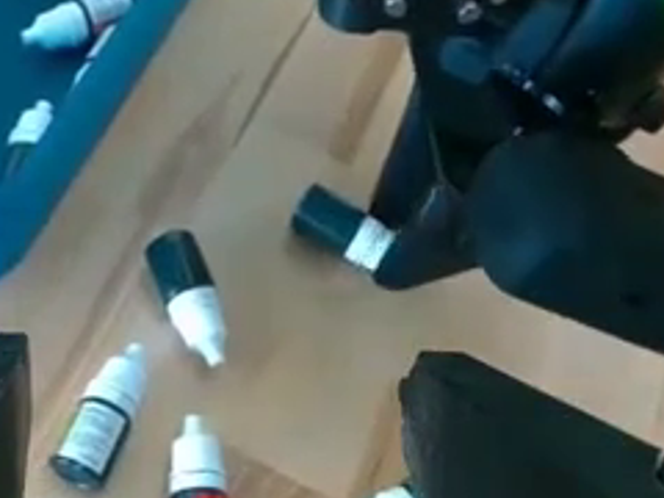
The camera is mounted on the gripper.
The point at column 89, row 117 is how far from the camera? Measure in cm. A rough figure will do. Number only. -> 32
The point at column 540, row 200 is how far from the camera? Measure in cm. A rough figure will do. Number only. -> 21
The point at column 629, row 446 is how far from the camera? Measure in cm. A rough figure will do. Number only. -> 9
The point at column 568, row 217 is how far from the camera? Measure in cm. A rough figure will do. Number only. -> 21
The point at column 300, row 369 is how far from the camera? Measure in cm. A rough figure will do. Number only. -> 32
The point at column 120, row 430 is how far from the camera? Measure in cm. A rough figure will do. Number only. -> 27
